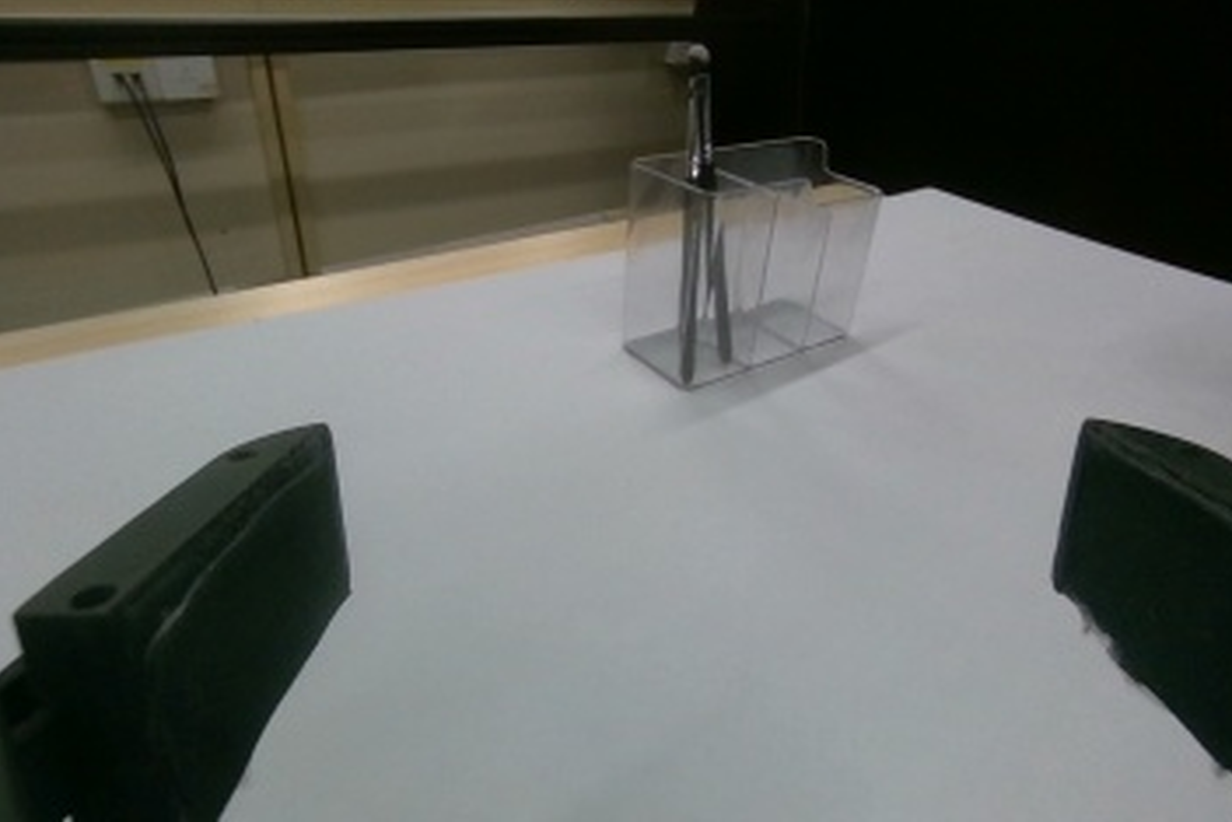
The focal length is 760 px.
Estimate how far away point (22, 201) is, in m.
1.162
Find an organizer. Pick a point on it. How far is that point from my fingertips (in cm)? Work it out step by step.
Where the fingertips would meet: pixel (689, 453), depth ≈ 11.4 cm
Organizer: pixel (750, 253), depth ≈ 35.5 cm
Ahead = object depth - fingertip depth = 35.5 - 11.4 = 24.1 cm
Right of the fingertips ≈ 4.9 cm
Down from the fingertips ≈ -7.7 cm
Straight-line distance = √(ahead² + right² + down²) = √(24.1² + 4.9² + (-7.7)²) = 25.8 cm
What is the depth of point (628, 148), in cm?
183.3
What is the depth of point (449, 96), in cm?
150.6
